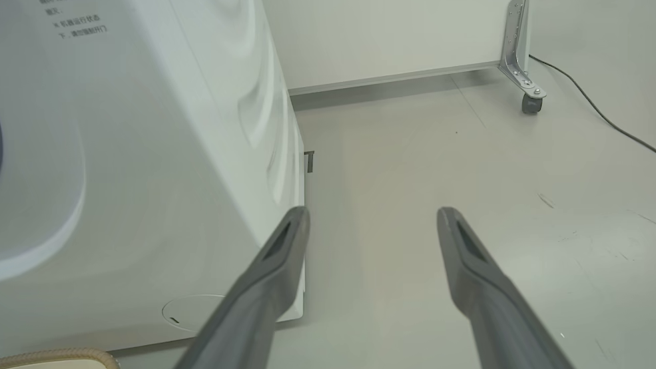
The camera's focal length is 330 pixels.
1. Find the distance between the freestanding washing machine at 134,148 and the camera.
252 mm
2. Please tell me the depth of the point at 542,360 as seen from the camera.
55 mm
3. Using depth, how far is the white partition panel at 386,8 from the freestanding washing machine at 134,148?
677 mm
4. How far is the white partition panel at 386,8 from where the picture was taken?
749 mm
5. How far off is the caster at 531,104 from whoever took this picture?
731 mm
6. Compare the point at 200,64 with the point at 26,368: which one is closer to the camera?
the point at 200,64
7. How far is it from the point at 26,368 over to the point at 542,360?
497 mm
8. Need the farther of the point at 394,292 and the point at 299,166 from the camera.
the point at 299,166
